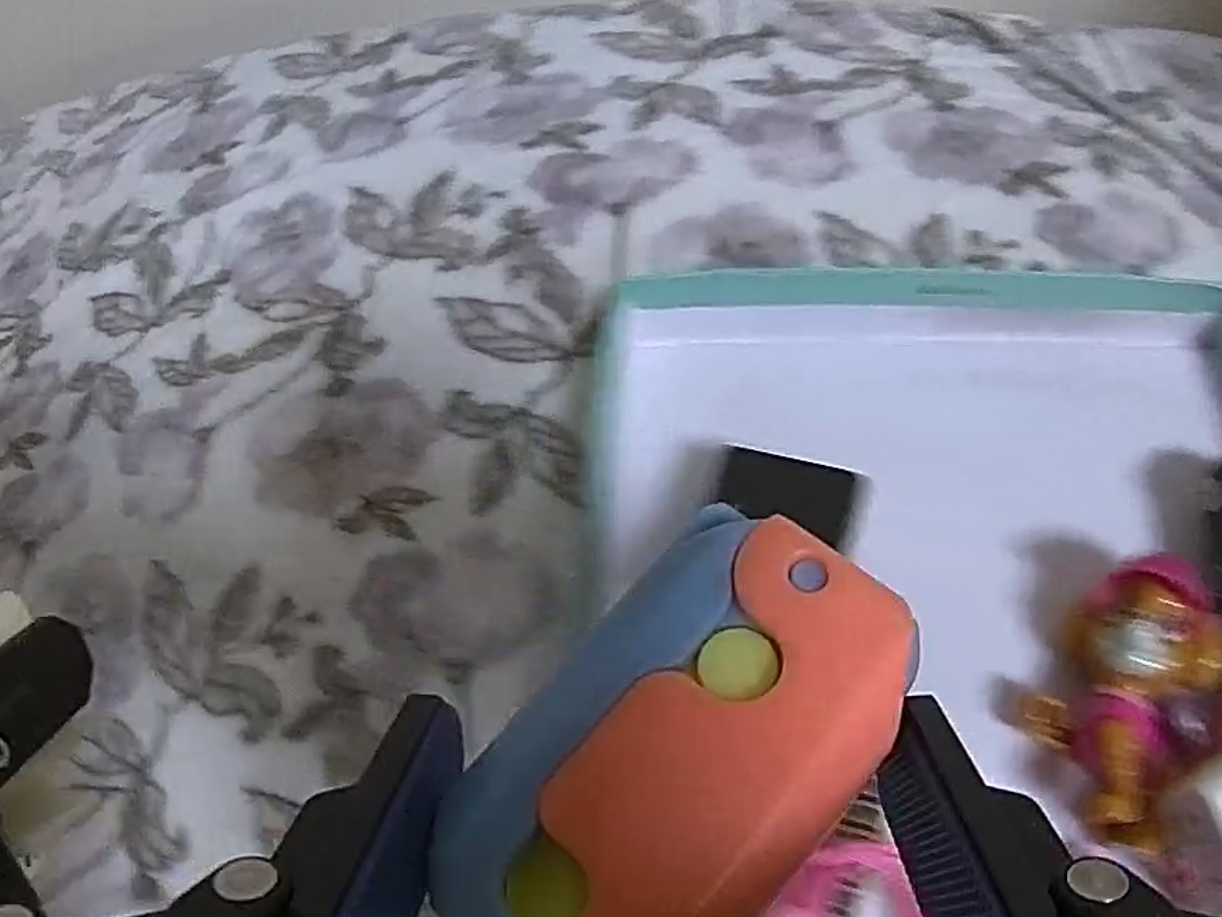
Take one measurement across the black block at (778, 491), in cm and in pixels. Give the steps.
True size ≈ 4.0 cm
Opposite edges: (717, 474), (856, 513)
Size in pixels = √((856 - 717)² + (513 - 474)²) = 144 px
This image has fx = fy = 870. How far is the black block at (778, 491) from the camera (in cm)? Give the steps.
Distance = focal length × true size / size in pixels = 870 × 4.0 / 144 = 24.2 cm
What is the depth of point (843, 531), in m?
0.229
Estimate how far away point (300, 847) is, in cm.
8.3
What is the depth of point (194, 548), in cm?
28.8
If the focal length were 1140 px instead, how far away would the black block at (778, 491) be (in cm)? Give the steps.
Distance = focal length × true size / size in pixels = 1140 × 4.0 / 144 = 31.7 cm
